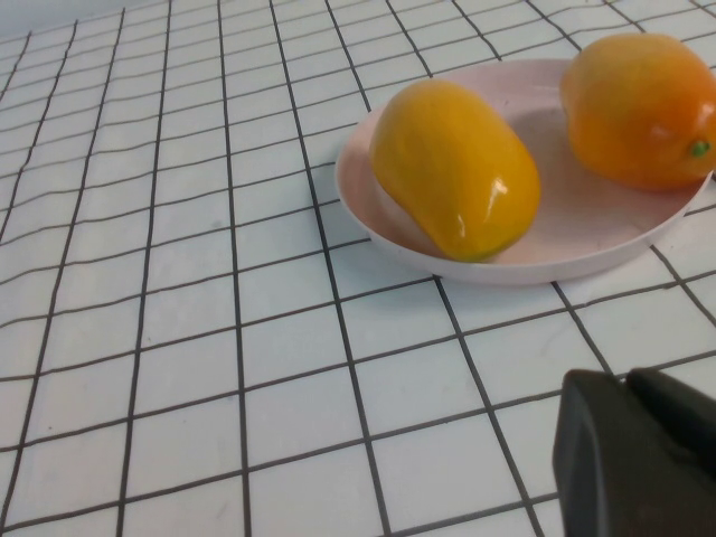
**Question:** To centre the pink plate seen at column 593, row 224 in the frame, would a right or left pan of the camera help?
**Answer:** right

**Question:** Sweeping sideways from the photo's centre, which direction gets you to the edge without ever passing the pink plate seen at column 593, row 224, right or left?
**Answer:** left

